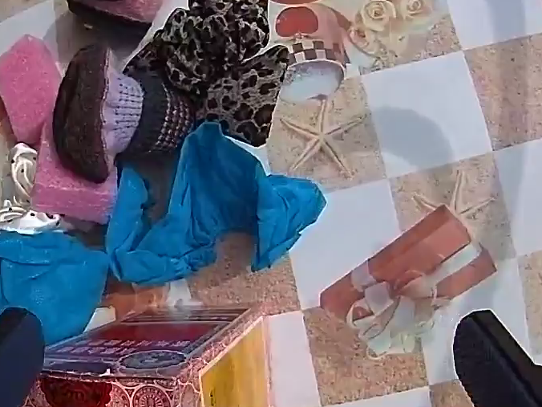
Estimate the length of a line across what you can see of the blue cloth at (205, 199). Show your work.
Real span ≈ 11.4 cm
Edge pixels: (112, 213), (315, 183)
Apparent span = sqrt((315 - 112)^2 + (213 - 183)^2) = 205 px
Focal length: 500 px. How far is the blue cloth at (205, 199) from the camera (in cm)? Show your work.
Depth = focal length * real span / apparent span = 500 * 11.4 / 205 = 27.8 cm
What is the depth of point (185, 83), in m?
0.264
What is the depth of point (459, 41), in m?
0.274
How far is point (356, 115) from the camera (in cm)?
28.6
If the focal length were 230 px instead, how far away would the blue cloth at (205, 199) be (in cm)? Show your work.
Depth = focal length * real span / apparent span = 230 * 11.4 / 205 = 12.8 cm
